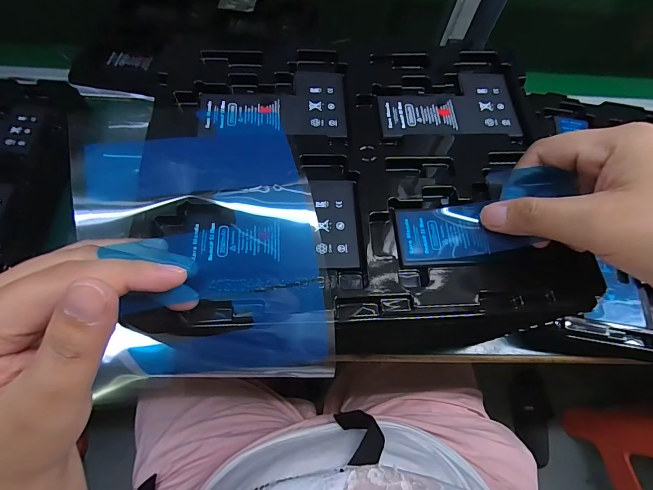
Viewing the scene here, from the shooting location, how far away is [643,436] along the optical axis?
838 mm

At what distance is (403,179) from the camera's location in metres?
0.234

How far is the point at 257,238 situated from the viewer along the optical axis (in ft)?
0.697

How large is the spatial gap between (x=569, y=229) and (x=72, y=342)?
213 millimetres

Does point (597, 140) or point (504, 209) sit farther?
point (504, 209)

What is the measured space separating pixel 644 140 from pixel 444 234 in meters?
0.101

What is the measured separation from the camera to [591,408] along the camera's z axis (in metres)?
0.954

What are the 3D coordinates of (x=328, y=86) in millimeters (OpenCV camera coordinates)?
(1, -118, 266)

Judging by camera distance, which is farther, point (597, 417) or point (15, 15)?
point (597, 417)

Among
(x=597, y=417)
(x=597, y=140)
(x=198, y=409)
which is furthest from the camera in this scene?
(x=597, y=417)

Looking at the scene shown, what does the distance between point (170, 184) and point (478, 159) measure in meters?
0.197

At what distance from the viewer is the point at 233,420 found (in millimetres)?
469

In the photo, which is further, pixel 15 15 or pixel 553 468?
pixel 553 468

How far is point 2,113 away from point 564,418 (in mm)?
1346

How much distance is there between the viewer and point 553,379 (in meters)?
1.037

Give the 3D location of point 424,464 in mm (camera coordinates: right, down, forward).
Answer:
(92, 205, 333)

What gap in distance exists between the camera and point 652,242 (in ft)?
0.486

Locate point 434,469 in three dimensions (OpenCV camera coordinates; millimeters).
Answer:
(100, 208, 332)

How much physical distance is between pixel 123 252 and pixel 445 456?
0.356 meters

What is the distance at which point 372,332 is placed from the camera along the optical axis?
0.379m

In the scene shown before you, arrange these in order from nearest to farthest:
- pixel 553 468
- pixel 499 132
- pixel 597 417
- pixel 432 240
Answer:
pixel 432 240
pixel 499 132
pixel 597 417
pixel 553 468

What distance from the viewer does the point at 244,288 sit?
19.4 centimetres

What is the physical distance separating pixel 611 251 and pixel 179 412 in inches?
19.93
